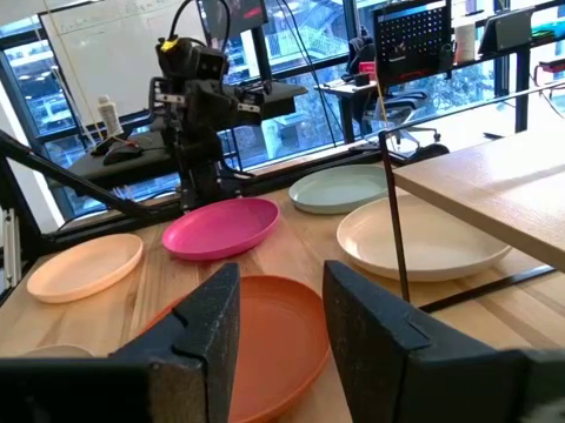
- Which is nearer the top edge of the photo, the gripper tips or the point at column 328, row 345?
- The gripper tips are closer to the top edge than the point at column 328, row 345.
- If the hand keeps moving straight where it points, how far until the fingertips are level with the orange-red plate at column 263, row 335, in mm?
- Something like 228 millimeters.
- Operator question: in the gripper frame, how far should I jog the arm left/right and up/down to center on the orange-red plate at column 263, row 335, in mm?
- It's 7 millimeters right and 201 millimeters down.
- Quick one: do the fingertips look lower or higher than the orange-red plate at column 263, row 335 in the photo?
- The fingertips are higher in the photo.
